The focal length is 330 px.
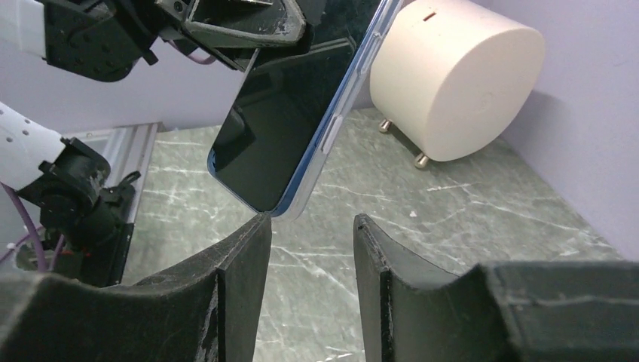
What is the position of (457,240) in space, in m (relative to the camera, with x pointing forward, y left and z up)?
(0.491, -0.199, -0.092)

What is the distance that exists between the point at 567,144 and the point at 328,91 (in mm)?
568

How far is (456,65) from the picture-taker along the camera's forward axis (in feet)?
1.467

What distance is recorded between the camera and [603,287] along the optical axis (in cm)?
3.3

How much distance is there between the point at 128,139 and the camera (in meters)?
0.657

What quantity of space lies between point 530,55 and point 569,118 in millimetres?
131

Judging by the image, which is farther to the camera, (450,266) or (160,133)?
(160,133)

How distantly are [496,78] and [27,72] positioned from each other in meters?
0.798

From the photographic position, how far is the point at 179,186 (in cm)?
56.5

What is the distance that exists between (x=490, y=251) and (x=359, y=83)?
0.428 meters

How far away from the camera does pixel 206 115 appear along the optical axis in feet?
2.310

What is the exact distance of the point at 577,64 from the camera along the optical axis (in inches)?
20.14

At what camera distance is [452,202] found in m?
0.549

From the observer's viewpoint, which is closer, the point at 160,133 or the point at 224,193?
the point at 224,193

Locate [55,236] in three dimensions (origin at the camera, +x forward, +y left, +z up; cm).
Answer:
(45.3, 37.8, -8.0)

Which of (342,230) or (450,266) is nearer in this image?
(450,266)

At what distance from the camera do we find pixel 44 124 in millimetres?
646
